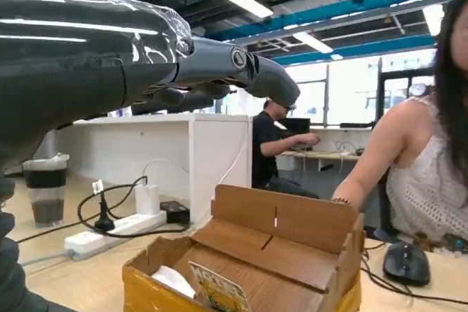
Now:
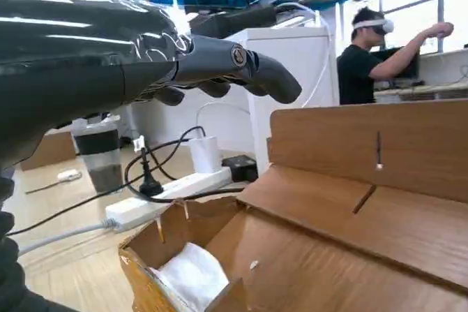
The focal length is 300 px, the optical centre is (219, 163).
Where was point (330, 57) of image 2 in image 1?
[248, 137]
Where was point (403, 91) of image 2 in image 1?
[297, 154]
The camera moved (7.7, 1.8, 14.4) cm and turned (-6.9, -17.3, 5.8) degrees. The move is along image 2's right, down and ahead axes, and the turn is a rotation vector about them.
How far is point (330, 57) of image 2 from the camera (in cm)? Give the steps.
Same point in image 1: (248, 137)
Lens distortion: small
With the camera's turn undone = (248, 137) rotated by (6.9, 17.3, -5.8) degrees = (342, 88)
Disparity in y = 88 - 57 = 31 px
Pixels from centre = 88 - 163 = -75 px
Depth = (focal length * move down - pixels from centre * move ahead) / disparity = (300 * 1.8 - (-75) * 14.4) / 31 = (540 - (-1080)) / 31 = 1620 / 31 = 52.3 cm
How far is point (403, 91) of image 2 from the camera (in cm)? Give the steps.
Same point in image 1: (297, 154)
Lens distortion: small
With the camera's turn undone = (297, 154) rotated by (6.9, 17.3, -5.8) degrees = (404, 99)
Disparity in y = 99 - 91 = 8 px, too small to triangulate
Estimated depth ~ 172.9 cm
